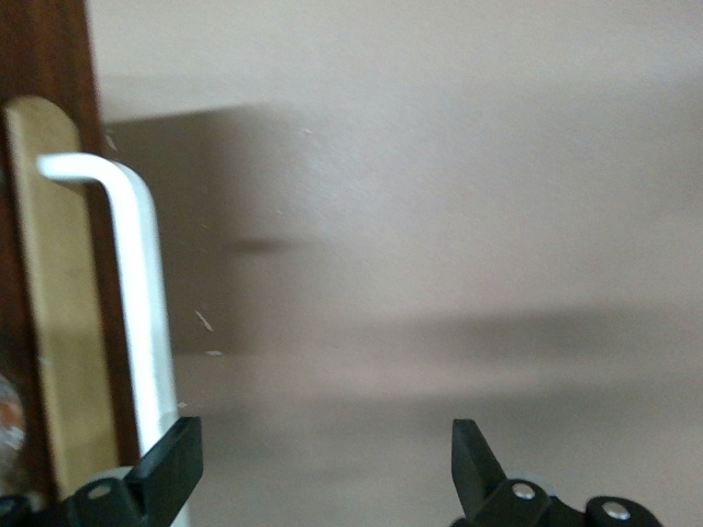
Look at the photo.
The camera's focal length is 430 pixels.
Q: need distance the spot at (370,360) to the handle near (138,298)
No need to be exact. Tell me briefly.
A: About 0.17 meters.
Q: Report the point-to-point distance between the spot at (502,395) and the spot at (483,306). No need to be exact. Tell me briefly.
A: 0.06 meters
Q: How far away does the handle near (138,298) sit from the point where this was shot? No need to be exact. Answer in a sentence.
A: It's about 0.17 meters away.
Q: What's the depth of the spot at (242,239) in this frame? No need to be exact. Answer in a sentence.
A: The depth is 0.30 meters.
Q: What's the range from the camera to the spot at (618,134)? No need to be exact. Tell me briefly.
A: Depth: 0.26 meters.
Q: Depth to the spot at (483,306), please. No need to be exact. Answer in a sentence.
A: I'd estimate 0.28 meters.
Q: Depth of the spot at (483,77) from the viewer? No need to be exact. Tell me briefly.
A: Approximately 0.27 meters.
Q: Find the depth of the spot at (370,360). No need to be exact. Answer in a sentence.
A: It's roughly 0.29 meters from the lens.
